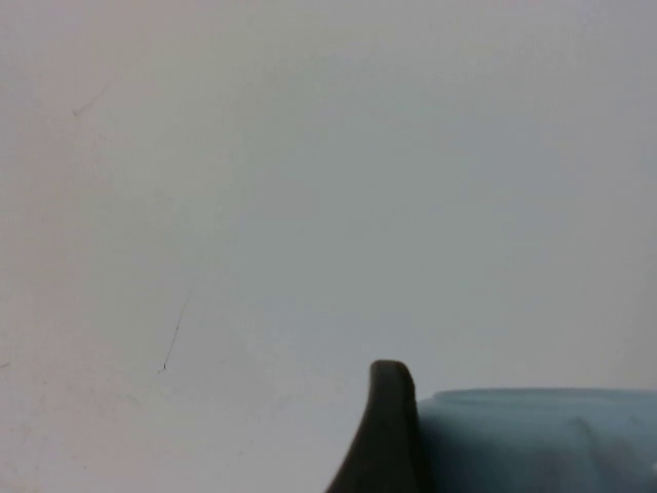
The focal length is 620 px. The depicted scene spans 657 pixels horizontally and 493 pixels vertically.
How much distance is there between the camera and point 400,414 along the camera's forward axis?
0.10m

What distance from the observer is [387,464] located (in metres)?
0.09
